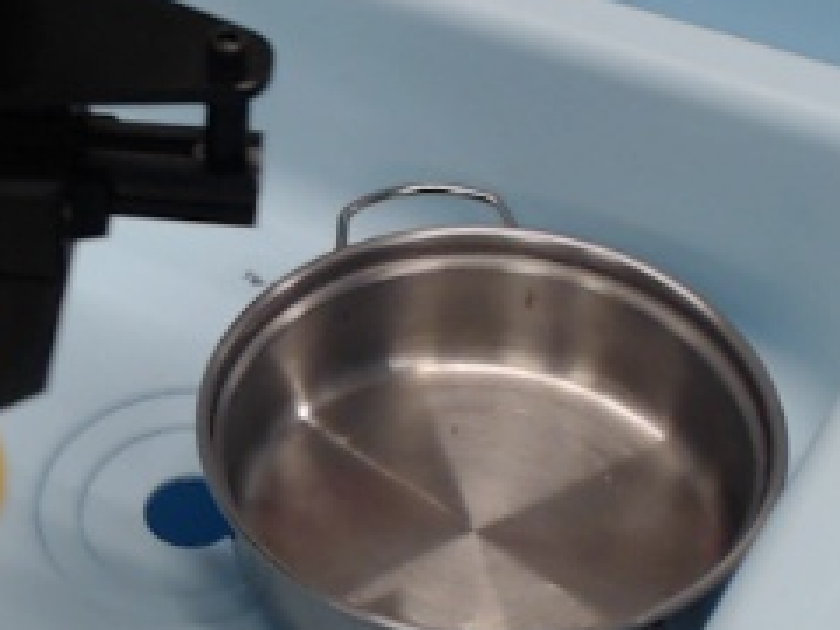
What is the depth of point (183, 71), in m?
0.286
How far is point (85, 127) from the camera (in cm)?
30.0
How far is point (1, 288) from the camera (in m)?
0.308
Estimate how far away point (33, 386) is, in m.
0.326
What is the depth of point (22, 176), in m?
0.294
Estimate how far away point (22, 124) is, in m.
0.295
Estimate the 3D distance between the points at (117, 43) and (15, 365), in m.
0.057
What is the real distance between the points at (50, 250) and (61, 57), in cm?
2.8
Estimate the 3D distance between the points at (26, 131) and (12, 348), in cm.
3.8
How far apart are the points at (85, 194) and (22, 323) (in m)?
0.023
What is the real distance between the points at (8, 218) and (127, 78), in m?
0.027
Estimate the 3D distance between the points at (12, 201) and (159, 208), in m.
0.023
